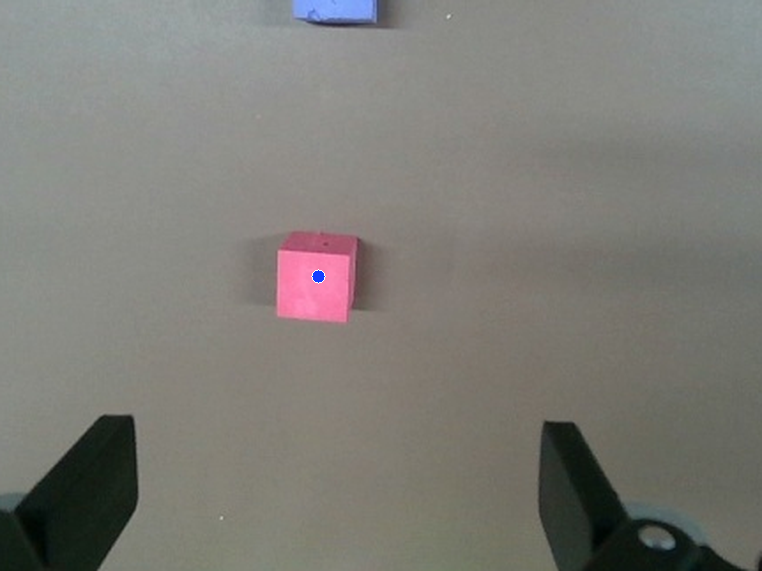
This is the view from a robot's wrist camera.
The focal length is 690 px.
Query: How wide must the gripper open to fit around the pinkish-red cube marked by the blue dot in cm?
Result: 6.6 centimetres
